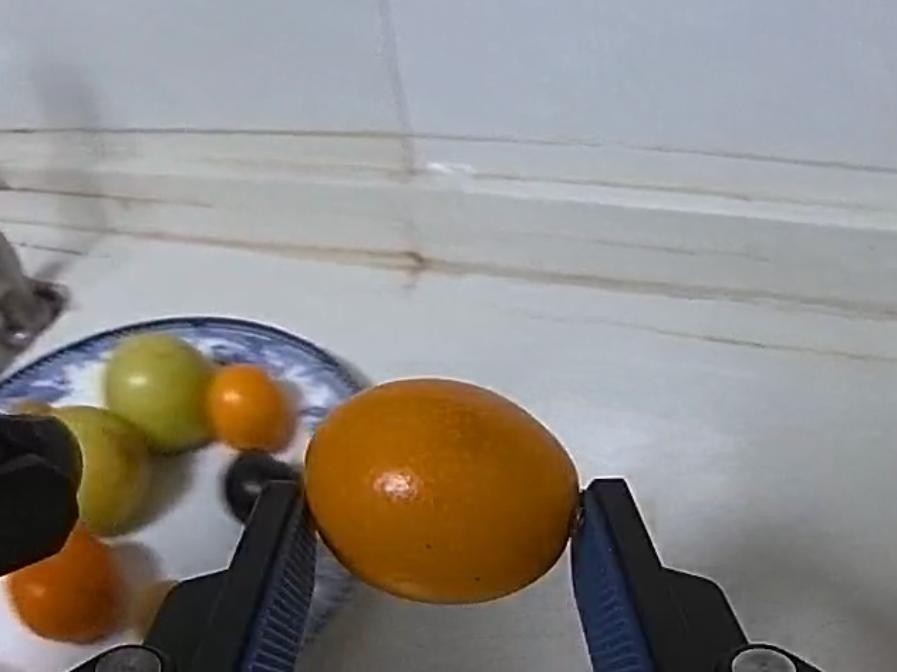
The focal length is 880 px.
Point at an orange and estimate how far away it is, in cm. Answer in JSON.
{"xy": [442, 507], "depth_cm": 10.4}
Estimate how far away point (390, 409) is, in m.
0.114
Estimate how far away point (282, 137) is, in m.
0.437
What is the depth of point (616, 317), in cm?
37.7
